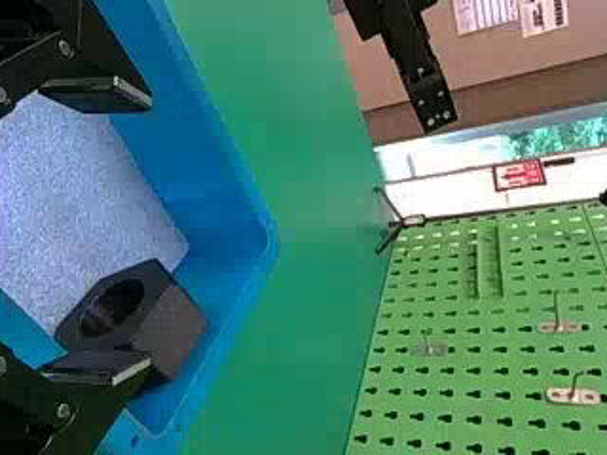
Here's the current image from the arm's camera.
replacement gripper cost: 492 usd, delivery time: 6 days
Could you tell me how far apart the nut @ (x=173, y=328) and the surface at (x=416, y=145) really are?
354.4 centimeters
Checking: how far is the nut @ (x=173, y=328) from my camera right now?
30.3 centimeters
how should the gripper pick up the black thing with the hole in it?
close the fingers on two opposite flat sides and lift it straight out, clear of the walls.
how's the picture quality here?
a bit soft and grainy, window overexposed
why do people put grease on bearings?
grease cuts down friction and wear so the bearing runs smoothly and lasts longer.
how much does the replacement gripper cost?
the replacement gripper costs 492 usd.
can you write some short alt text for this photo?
a robot gripper reaches over a blue bin holding a black hexagonal part, with a green pegboard nearby.
